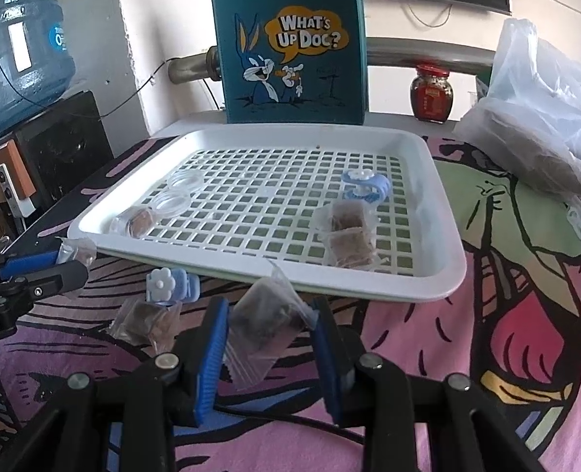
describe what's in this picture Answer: A gripper holds a small clear plastic packet in front of a white grid-bottomed tray with a few small items in it, on a colorful patterned table with a cartoon rabbit book or board, a red jar and a plastic bag behind.
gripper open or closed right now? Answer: closed on a small clear packet
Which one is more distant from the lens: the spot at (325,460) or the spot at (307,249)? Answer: That's the spot at (307,249).
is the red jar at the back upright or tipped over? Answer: upright
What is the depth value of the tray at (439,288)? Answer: It's roughly 5.7 inches from the lens.
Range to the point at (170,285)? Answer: Estimated at 6.7 inches.
